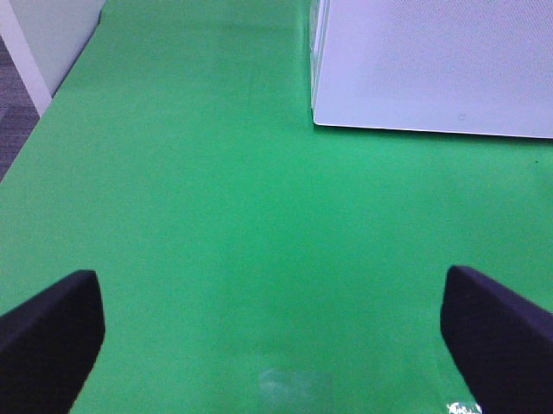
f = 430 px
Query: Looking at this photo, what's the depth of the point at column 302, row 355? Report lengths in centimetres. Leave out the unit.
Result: 35.1
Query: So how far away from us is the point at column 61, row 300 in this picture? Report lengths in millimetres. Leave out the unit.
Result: 99
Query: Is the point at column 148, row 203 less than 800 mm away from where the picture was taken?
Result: yes
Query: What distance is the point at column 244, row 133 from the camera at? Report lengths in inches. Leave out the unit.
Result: 20.9
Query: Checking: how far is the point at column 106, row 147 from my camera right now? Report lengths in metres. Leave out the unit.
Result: 0.509
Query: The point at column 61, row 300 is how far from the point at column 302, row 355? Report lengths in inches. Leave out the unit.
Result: 11.2
